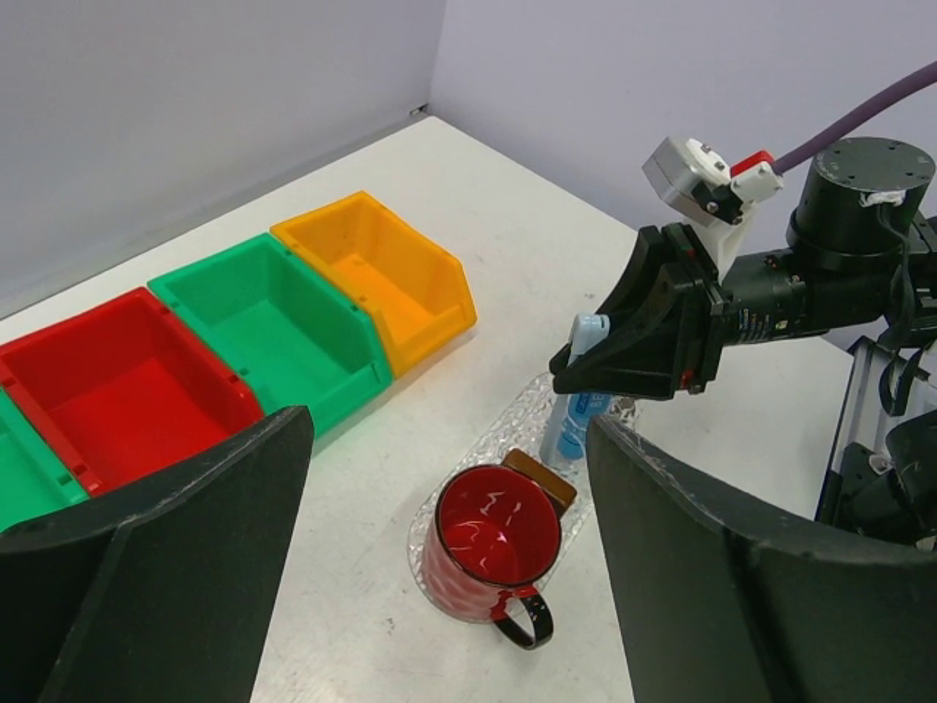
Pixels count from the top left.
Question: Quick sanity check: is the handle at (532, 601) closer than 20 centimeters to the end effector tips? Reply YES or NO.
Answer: NO

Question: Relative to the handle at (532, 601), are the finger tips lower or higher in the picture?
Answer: higher

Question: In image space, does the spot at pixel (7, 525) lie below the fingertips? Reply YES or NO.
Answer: YES

